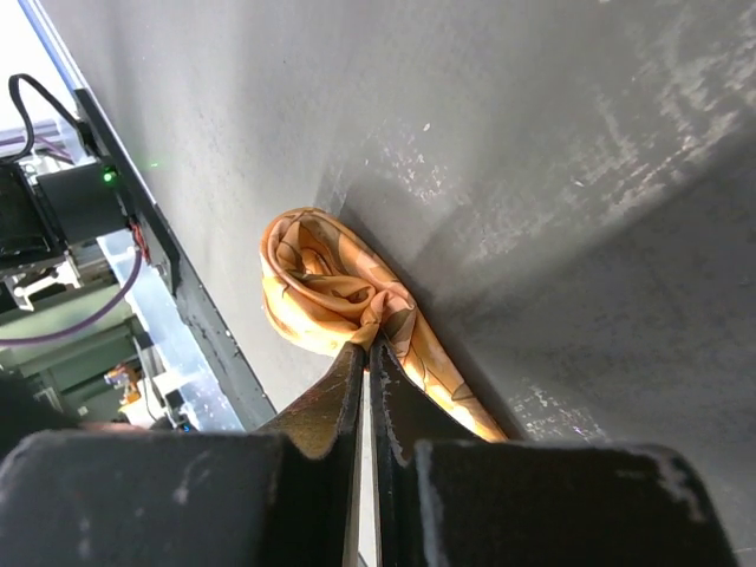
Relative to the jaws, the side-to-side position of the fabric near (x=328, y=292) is 0.011 m left.
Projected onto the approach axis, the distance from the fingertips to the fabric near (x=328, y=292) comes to 0.008 m.
